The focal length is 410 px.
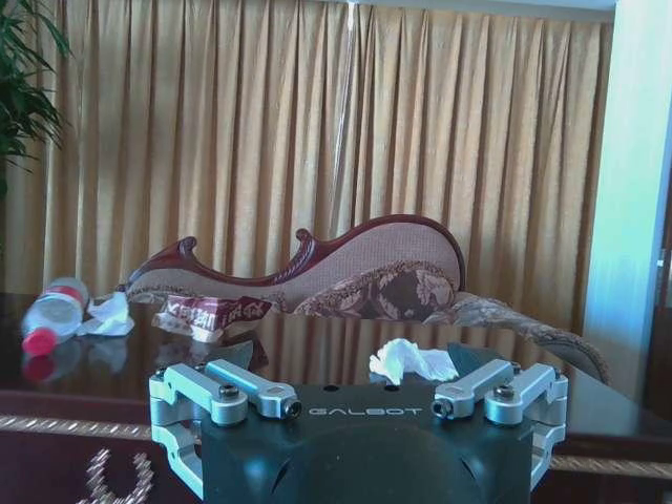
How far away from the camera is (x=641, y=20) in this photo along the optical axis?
6.357 ft

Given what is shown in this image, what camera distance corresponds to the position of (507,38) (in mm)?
2510

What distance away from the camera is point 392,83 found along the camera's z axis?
251.5cm

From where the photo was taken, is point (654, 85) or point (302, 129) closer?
point (654, 85)

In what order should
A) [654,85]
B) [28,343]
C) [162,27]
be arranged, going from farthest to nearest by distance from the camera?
[162,27]
[654,85]
[28,343]

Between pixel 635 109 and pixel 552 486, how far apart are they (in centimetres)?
213.1

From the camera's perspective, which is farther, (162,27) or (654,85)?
(162,27)

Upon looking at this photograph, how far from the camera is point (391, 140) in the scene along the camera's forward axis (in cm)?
255.2

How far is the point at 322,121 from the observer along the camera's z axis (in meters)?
2.495

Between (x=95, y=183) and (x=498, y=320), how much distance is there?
2.406m

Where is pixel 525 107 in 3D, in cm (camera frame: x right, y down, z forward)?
(120.1, -91.1, 253.3)

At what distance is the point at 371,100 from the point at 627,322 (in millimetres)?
1808

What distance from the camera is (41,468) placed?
424 mm

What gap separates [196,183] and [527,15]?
2261 millimetres

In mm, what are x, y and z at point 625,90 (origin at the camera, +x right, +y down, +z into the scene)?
(1445, -807, 2008)

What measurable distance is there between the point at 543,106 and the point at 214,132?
6.685 feet

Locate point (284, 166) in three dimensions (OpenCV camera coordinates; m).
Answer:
(-0.292, -0.537, 2.508)

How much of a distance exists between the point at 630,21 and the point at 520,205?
3.424 feet

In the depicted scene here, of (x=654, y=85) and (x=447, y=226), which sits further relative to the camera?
(x=447, y=226)

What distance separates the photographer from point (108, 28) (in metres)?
2.450

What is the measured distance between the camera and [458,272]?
199.0 centimetres

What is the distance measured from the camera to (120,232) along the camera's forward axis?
8.387 feet

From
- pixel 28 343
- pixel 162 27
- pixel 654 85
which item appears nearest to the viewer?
pixel 28 343
